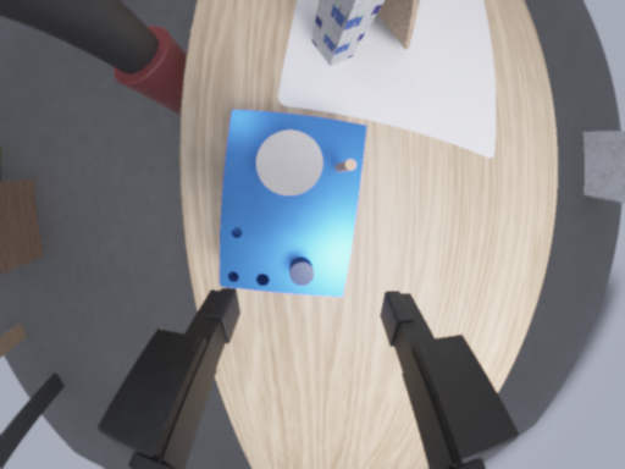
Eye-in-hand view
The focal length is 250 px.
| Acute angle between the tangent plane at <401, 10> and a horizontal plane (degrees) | 64 |
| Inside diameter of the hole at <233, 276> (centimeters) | 1 |
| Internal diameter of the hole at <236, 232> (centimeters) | 1 |
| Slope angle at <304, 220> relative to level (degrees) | 0 |
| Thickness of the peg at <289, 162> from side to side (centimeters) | 5 |
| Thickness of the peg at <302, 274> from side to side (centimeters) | 2 |
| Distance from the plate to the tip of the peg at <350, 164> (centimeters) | 4 |
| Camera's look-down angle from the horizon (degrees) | 77 |
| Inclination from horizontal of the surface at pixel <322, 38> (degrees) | 90 |
